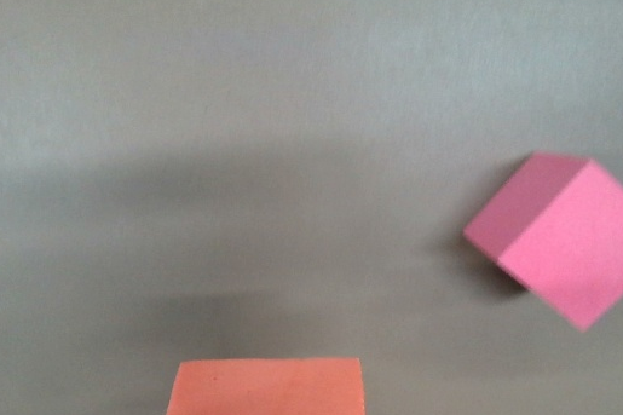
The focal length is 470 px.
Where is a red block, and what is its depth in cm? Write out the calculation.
Location: (575, 238)
Edge pixels: (526, 287), (618, 183)
Span in the image = √((618 - 526)² + (287 - 183)²) = 139 px
Actual span ≈ 6.0 cm
Distance from the camera = focal length × actual span / span in the image = 470 × 6.0 / 139 = 20.3 cm
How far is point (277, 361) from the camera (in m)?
0.166
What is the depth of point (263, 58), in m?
0.253
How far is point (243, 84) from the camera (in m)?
0.258
